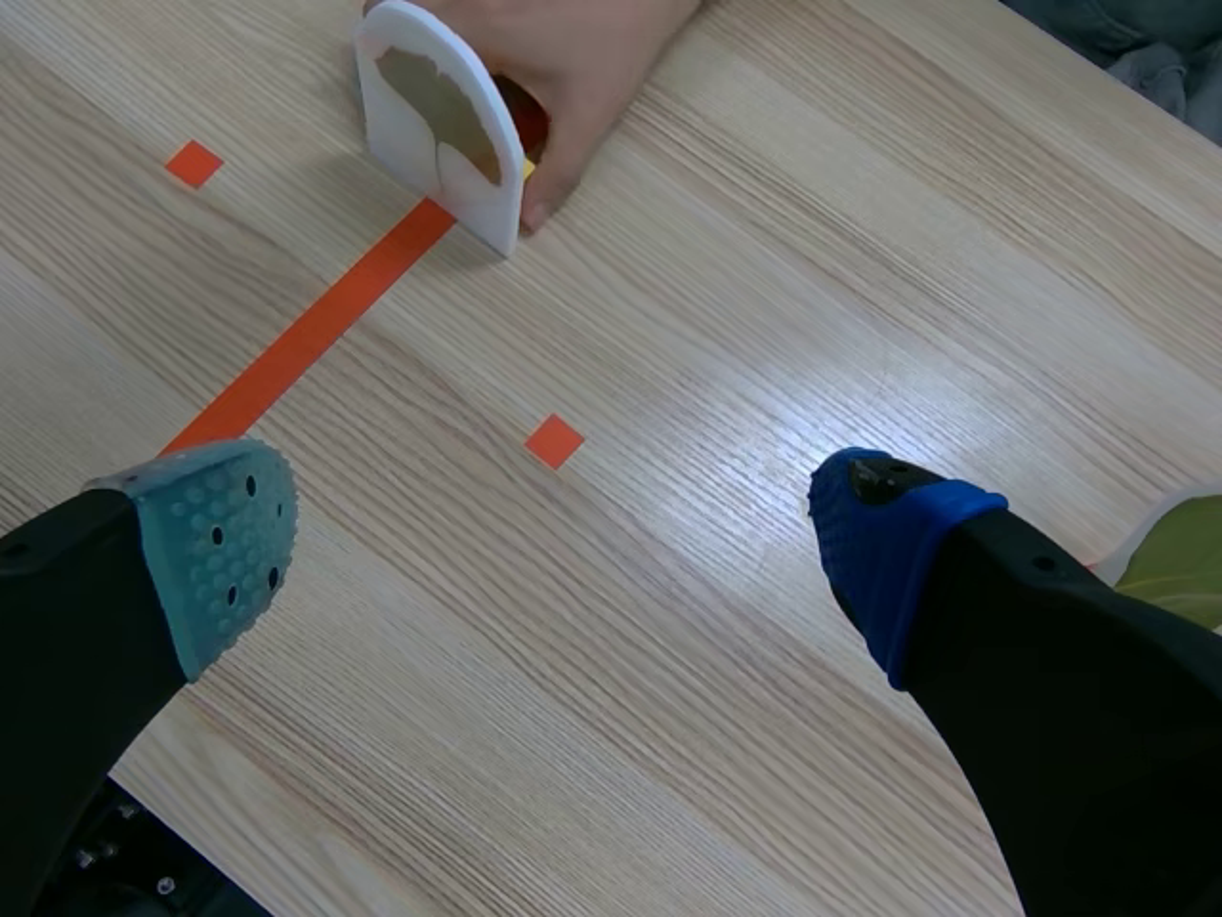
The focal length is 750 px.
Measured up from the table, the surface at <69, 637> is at 237mm.
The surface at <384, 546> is 0mm above the table.
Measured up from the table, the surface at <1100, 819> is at 257mm.
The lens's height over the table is 326mm.
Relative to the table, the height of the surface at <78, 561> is 239mm.
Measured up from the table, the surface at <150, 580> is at 228mm.
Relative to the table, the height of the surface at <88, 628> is 235mm.
